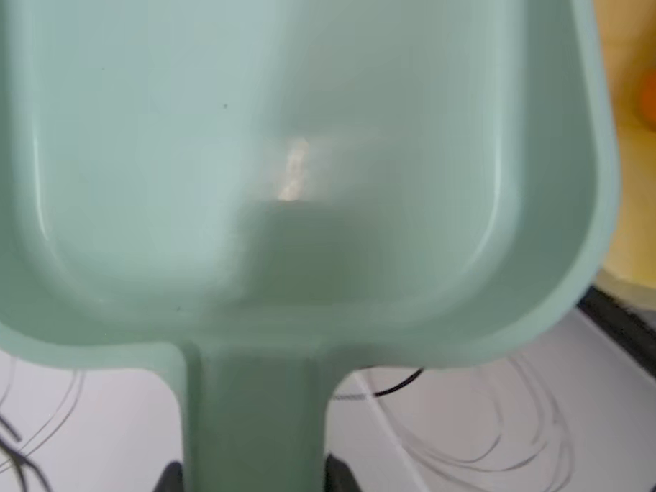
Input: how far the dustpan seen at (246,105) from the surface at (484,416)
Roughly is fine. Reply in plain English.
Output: distance from the dustpan seen at (246,105) to the surface at (484,416) is roughly 42 centimetres
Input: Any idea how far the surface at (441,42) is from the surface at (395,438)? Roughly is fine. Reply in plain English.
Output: The surface at (441,42) and the surface at (395,438) are 37 centimetres apart.
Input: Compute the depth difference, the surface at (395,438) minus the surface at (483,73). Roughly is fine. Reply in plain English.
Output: Relative to the surface at (483,73), the surface at (395,438) is further back by 31 centimetres.
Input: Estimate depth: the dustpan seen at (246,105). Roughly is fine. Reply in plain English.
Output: The distance between the lens and the dustpan seen at (246,105) is 12 centimetres.
